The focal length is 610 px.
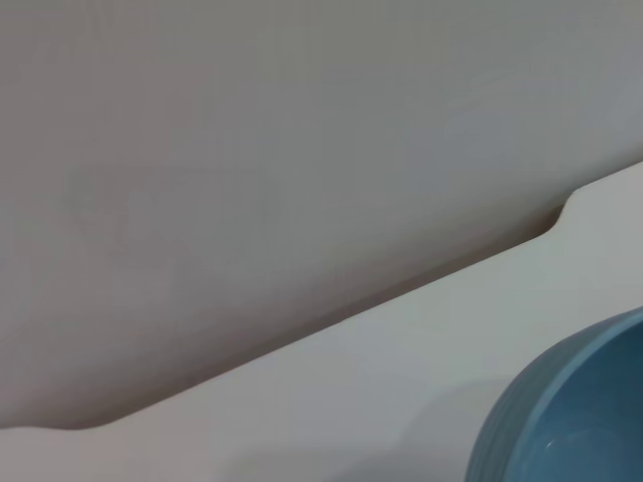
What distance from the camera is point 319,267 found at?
0.390 meters

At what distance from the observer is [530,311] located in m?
0.376

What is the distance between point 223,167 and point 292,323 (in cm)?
15.5

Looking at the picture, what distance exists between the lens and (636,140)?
46.2 centimetres

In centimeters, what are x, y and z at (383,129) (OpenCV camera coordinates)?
(3.7, -6.2, 33.0)

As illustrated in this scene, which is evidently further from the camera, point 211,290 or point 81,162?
point 211,290

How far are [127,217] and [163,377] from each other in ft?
0.449

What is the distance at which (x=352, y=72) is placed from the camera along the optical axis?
0.294 m

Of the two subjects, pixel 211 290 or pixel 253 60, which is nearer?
pixel 253 60

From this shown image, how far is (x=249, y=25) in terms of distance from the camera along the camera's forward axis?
25.2cm

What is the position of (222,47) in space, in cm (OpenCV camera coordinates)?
(-3.8, -8.1, 25.3)

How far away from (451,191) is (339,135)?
0.116 m

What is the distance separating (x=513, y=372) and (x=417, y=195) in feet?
0.395

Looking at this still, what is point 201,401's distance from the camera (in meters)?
0.341

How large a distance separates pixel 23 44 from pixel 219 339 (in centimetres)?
22.1

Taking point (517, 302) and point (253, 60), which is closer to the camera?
point (253, 60)

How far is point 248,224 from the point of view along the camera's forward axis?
33.2 cm

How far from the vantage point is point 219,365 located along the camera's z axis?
406mm

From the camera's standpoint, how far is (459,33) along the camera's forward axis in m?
0.309

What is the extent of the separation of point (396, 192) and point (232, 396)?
154mm

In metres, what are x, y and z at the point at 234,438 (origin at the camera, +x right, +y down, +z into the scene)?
(-0.042, 0.103, 0.324)
